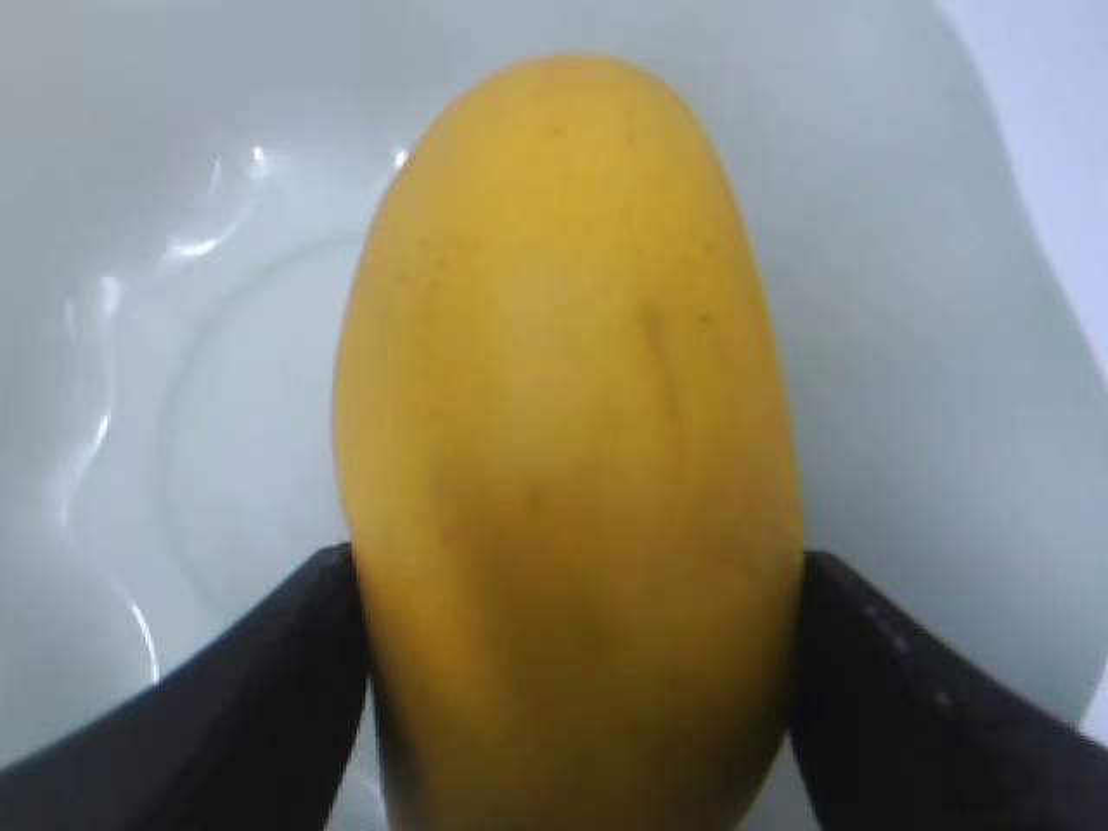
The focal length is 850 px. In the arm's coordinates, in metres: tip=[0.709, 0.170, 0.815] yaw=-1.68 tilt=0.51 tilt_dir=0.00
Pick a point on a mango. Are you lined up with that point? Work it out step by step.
Mango: at (572, 399)
Going straight down, the gripper lands at: (570, 609)
Offset right in the image ~ 0.001 m
Offset up in the image ~ 0.024 m
Image right, in the arm's axes = (cos(yaw), sin(yaw)) = (cos(-1.68), sin(-1.68)) = (-0.109, -0.994)
Image up, in the arm's axes = (-sin(yaw), cos(yaw)) = (0.994, -0.109)
Move = offset right * image right + offset up * image up = 0.001 * (-0.109, -0.994) + 0.024 * (0.994, -0.109) = (0.024, -0.004) m
New position = tip + move = (0.709, 0.170) + (0.024, -0.004) = (0.733, 0.166) m
Length of the move = sqrt(0.024**2 + (-0.004)**2) = 0.024 m
Lined up (within 0.02 m)? 0.024 >= 0.02, so no
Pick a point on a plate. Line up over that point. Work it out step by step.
Plate: at (193, 279)
Going straight down, the gripper lands at: (570, 609)
Offset right in the image ~ -0.079 m
Offset up in the image ~ 0.059 m
Image right, in the arm's axes = (cos(yaw), sin(yaw)) = (cos(-1.68), sin(-1.68)) = (-0.109, -0.994)
Image up, in the arm's axes = (-sin(yaw), cos(yaw)) = (0.994, -0.109)
Move = offset right * image right + offset up * image up = -0.079 * (-0.109, -0.994) + 0.059 * (0.994, -0.109) = (0.067, 0.072) m
New position = tip + move = (0.709, 0.170) + (0.067, 0.072) = (0.776, 0.242) m
Length of the move = sqrt(0.067**2 + 0.072**2) = 0.098 m
Lined up to begin with (within 0.02 m)? 0.098 >= 0.02, so no
